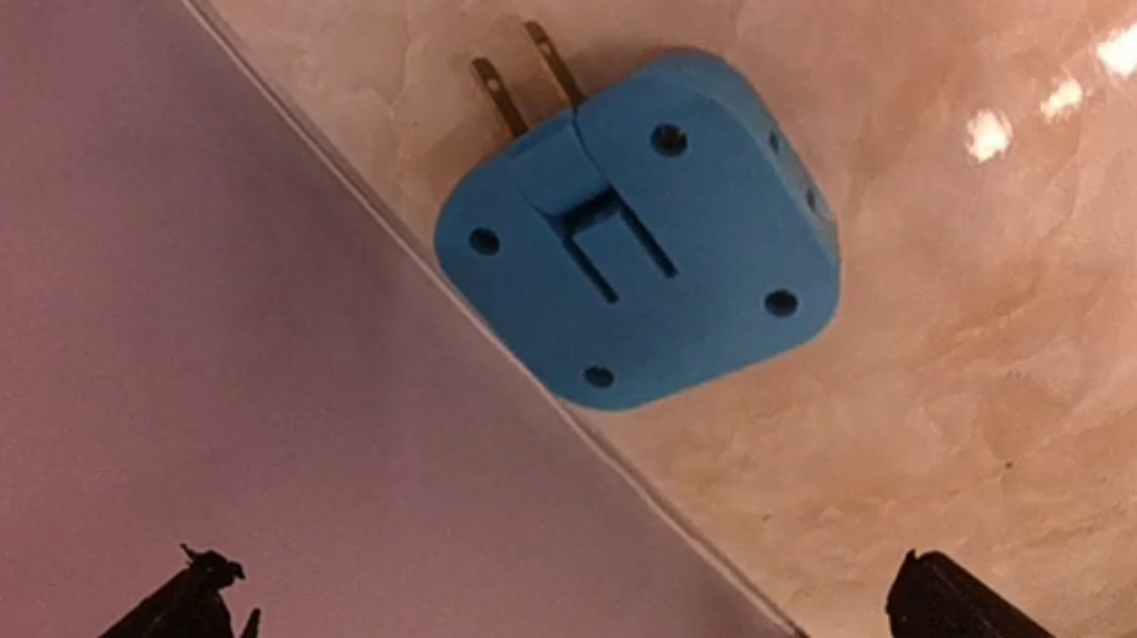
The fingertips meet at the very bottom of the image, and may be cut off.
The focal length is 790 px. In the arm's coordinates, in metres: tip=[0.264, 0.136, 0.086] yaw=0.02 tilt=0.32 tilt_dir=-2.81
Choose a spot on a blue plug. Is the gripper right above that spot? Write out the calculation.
Blue plug: at (645, 245)
Where the gripper would land: (656, 326)
Gap right in the image ≈ -0.003 m
Gap up in the image ≈ 0.017 m
Image right, in the arm's axes = (cos(yaw), sin(yaw)) = (cos(0.02), sin(0.02)) = (1.000, 0.020)
Image up, in the arm's axes = (-sin(yaw), cos(yaw)) = (-0.020, 1.000)
Move = gap right × image right + gap up × image up = -0.003 × (1.000, 0.020) + 0.017 × (-0.020, 1.000) = (-0.003, 0.017) m
New position = tip + move = (0.264, 0.136) + (-0.003, 0.017) = (0.261, 0.153) m
Distance to move = √((-0.003)² + 0.017²) = 0.017 m
Lined up (within 0.02 m)? 0.017 < 0.02, so yes
